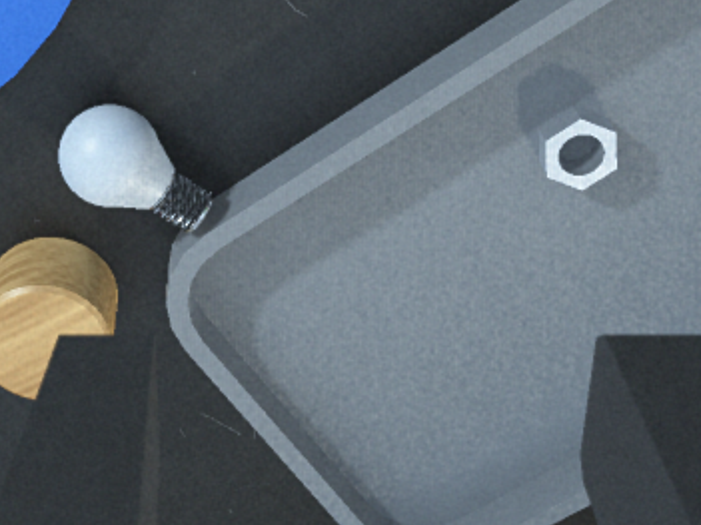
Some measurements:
### If I'm looking through this camera, how far away is the spot at column 554, row 334? Tell me briefly.
That's 440 mm.

### Please tell me the depth of the cylinder located at column 40, row 308 as seen from the camera. Tell me briefly.
Approximately 389 mm.

### camera to the bulb located at column 128, row 166 distance pls
Tell me briefly.
The depth is 373 mm.

### How far does the camera sit from the tray located at column 500, row 274? Tell me briefly.
Somewhere near 428 mm.

### Check: the nut located at column 586, row 164 nearer than 200 mm to camera? Write 1 for yes and 0 for no.
0

### quick q: the spot at column 262, row 36 under 700 mm from the cam? Write 1 for yes and 0 for no.
1

### Estimate the real-world distance between the cylinder located at column 40, row 308 and the bulb located at column 128, row 166. Tell me briefly.
That's roughly 50 mm.

### I wonder if the spot at column 208, row 522 is further away from the camera than the spot at column 188, row 222. Write 1 for yes and 0 for no.
1

